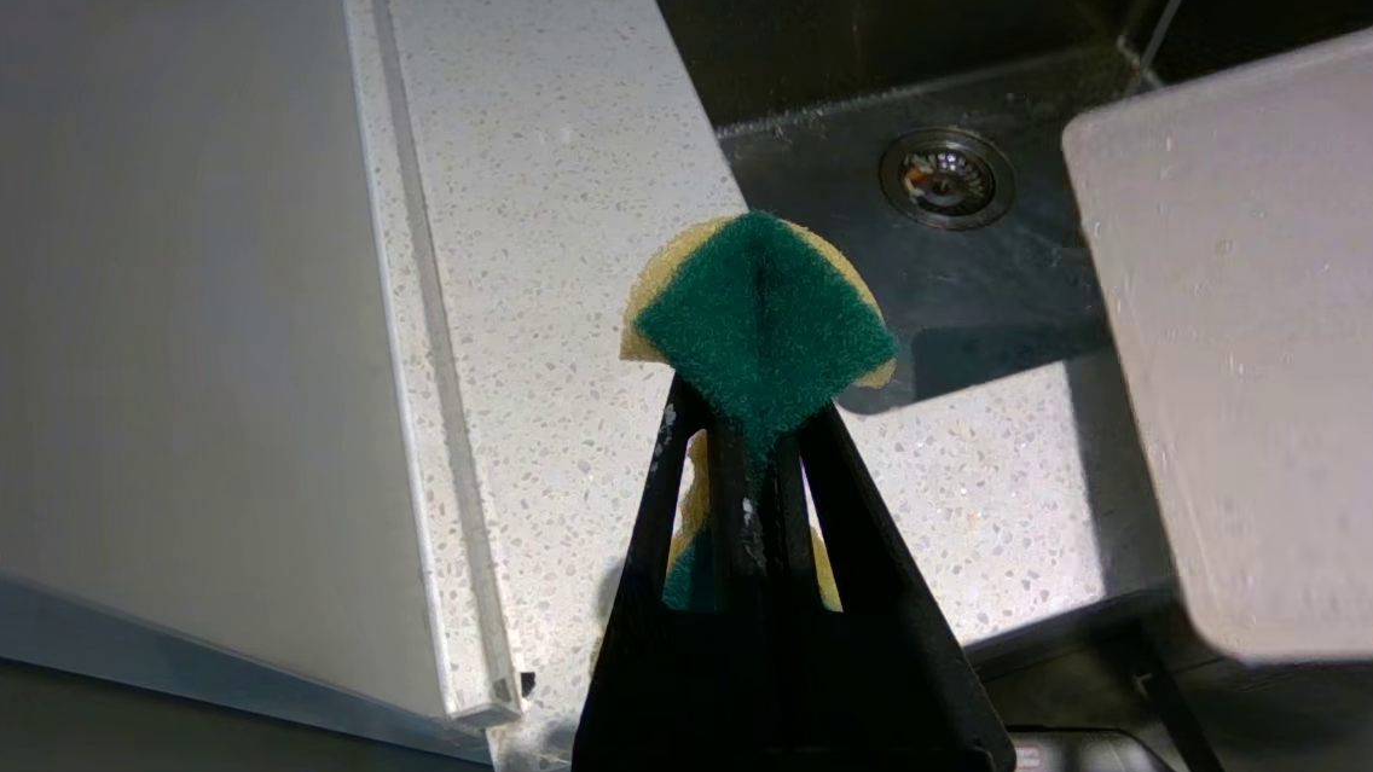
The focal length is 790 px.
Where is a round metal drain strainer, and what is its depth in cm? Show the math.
Position in the image: (946, 176)
Edges: (880, 178), (1012, 178)
Span in pixels = 1012 - 880 = 132 px
Real span ≈ 11.8 cm
Distance from the camera = focal length * real span / span in pixels = 790 * 11.8 / 132 = 70.6 cm
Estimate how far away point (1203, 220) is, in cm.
29.6
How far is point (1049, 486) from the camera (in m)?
0.321
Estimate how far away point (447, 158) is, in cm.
41.5
